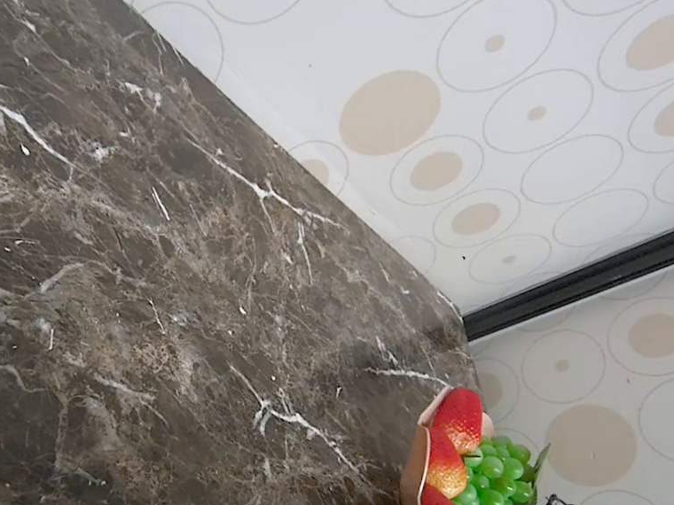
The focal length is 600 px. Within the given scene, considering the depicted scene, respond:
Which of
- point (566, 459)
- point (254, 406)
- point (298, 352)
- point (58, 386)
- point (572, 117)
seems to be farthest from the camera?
point (566, 459)

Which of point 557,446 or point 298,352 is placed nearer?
point 298,352

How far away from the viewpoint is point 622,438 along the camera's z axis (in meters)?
0.893

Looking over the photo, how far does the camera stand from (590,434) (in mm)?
910

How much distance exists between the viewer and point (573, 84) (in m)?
0.743

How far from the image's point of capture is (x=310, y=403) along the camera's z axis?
0.513 m

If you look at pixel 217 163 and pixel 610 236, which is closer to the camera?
pixel 217 163

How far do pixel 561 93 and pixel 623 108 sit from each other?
0.078 m

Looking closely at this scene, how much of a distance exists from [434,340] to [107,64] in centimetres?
55.1

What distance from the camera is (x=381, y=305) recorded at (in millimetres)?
745

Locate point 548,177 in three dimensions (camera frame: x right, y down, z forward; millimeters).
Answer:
(239, -77, 844)

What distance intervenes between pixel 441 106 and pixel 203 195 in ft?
1.059

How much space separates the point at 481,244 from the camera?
92.3 centimetres

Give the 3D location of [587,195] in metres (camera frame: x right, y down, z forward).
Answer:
(0.295, -0.058, 0.883)

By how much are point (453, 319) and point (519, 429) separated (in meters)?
0.178

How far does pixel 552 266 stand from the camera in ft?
3.241

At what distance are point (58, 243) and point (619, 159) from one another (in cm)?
69.8

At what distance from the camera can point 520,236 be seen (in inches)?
36.37

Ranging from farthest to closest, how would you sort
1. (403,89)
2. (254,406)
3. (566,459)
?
(566,459)
(403,89)
(254,406)

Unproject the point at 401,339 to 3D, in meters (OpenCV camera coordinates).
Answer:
(0.069, 0.100, 0.753)

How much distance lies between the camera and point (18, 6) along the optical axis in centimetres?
39.9

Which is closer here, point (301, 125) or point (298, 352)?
point (298, 352)

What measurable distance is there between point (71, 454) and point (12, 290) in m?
0.090
